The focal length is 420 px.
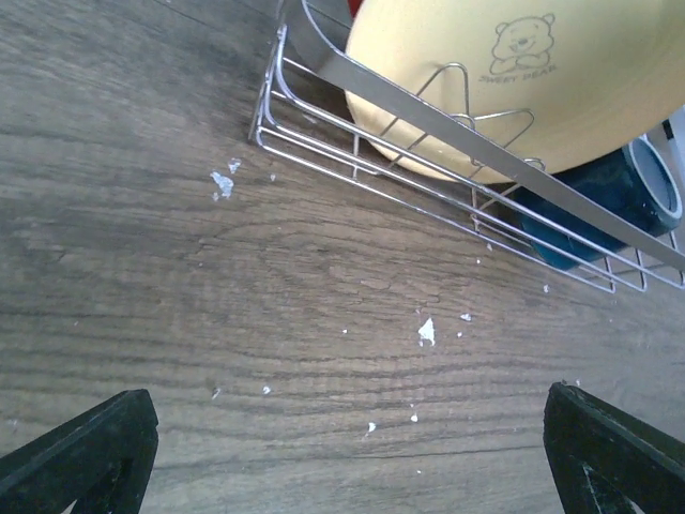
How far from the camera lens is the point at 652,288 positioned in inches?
20.13

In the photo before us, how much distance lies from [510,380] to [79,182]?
307 mm

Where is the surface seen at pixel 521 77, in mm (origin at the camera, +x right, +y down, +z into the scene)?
(107, -112, 255)

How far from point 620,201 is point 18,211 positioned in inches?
13.67

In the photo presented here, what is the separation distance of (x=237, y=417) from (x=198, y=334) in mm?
44

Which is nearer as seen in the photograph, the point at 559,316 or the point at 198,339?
the point at 198,339

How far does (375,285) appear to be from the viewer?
276mm

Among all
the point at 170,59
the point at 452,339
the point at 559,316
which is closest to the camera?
the point at 170,59

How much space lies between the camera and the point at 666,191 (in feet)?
1.00

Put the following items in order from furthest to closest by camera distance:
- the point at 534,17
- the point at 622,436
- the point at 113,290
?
the point at 534,17 → the point at 113,290 → the point at 622,436

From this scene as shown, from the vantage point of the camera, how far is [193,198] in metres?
0.23

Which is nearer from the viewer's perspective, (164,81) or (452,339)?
(164,81)

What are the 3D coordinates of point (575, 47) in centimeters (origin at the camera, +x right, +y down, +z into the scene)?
(13.0, -12.1, 23.5)

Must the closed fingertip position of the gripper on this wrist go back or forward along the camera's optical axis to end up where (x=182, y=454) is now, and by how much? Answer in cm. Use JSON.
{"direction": "forward", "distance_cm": 9.1}

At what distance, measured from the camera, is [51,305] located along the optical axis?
176mm

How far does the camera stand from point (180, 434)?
188 mm

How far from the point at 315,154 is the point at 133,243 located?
0.13 m

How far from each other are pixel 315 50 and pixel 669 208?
280 millimetres

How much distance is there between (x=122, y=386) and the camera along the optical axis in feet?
0.60

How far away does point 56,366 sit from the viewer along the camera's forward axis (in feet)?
0.56

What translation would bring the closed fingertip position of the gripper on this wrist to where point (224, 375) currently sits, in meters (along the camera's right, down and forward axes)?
(-0.061, 0.022, 0.111)

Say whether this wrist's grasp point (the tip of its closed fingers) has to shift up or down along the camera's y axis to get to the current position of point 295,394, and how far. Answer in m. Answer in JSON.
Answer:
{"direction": "down", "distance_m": 0.037}

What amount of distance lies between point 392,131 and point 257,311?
0.14 metres

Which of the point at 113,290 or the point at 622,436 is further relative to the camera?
the point at 113,290

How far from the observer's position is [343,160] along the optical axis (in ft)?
0.94

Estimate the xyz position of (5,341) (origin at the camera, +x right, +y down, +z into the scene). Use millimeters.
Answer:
(-136, 32, 165)

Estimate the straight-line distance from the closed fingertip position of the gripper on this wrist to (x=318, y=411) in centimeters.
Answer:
14.2
